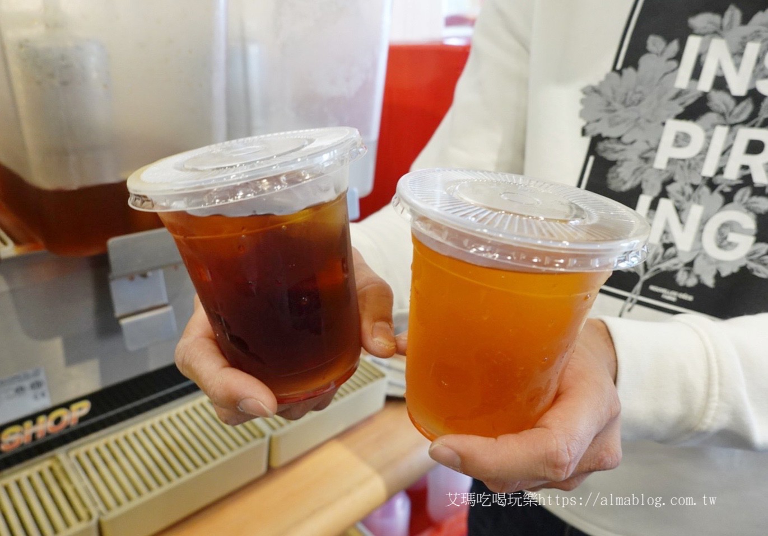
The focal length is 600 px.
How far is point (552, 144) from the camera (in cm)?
37.7
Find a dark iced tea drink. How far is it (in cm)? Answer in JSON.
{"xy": [268, 250], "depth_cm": 25.3}
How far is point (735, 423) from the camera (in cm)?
27.6
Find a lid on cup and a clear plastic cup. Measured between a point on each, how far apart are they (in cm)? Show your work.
Lid on cup: at (519, 222), depth ≈ 22.2 cm
Clear plastic cup: at (501, 291), depth ≈ 22.8 cm
Gap in the image plane ≈ 2.7 cm
Depth gap = 22.8 - 22.2 = 0.6 cm
Distance = √(gap in the image plane² + depth gap²) = √(2.7² + 0.6²) = 2.8 cm
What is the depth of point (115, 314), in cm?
34.5
